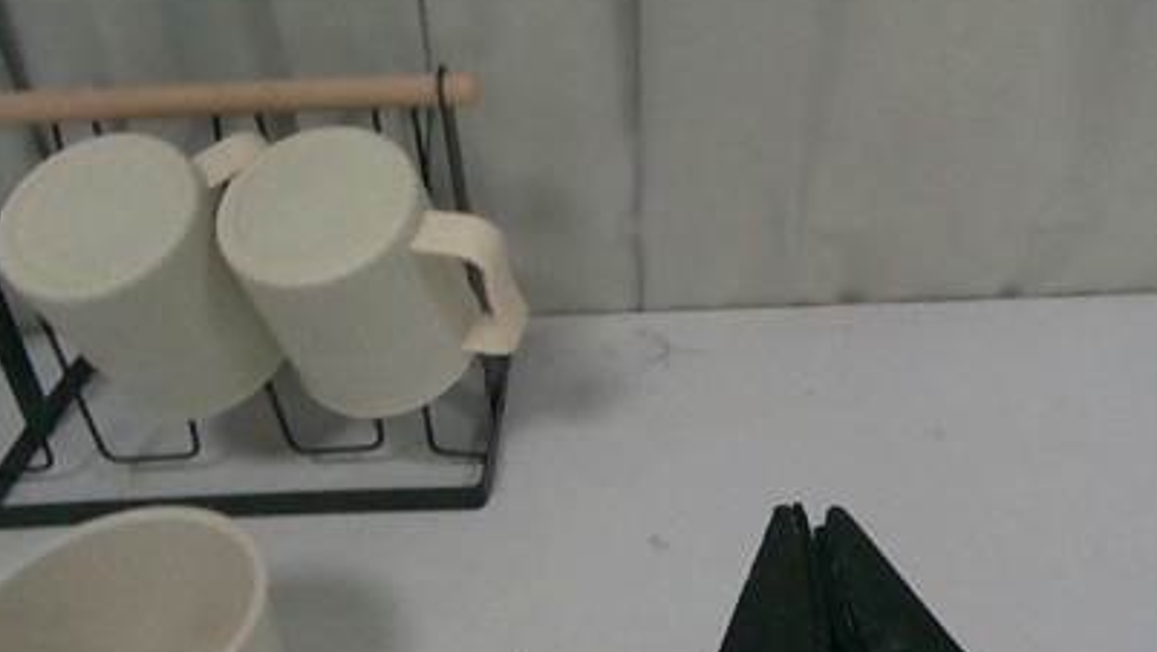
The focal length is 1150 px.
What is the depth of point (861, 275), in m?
0.61
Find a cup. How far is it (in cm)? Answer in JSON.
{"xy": [339, 243], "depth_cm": 40.6}
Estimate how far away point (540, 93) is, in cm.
53.6
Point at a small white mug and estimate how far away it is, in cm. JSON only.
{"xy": [108, 226], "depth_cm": 41.0}
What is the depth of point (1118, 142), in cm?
55.8
